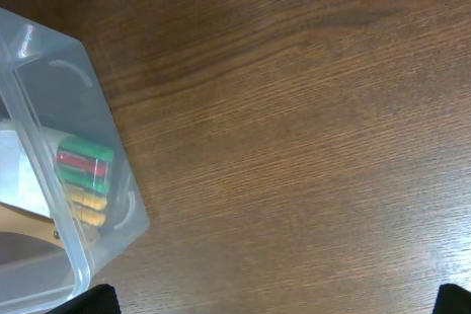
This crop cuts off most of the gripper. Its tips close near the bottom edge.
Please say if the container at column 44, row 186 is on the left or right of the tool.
left

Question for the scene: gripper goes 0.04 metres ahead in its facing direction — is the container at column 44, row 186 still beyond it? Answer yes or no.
Yes

